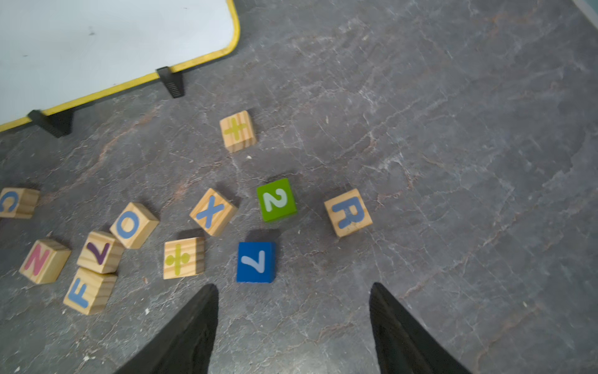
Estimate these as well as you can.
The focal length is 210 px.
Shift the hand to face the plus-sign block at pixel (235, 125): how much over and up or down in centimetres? The offset is 6 centimetres to the left and 4 centimetres up.
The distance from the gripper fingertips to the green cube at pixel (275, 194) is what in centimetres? The gap is 10 centimetres.
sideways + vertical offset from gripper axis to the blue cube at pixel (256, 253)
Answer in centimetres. The in-plane displacement from the gripper axis to the blue cube at pixel (256, 253) amounts to 3 centimetres to the left and 4 centimetres down.
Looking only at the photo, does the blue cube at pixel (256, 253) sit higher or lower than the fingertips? In the photo, the blue cube at pixel (256, 253) appears higher than the fingertips.
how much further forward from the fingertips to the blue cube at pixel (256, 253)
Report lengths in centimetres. Estimated 7 centimetres.
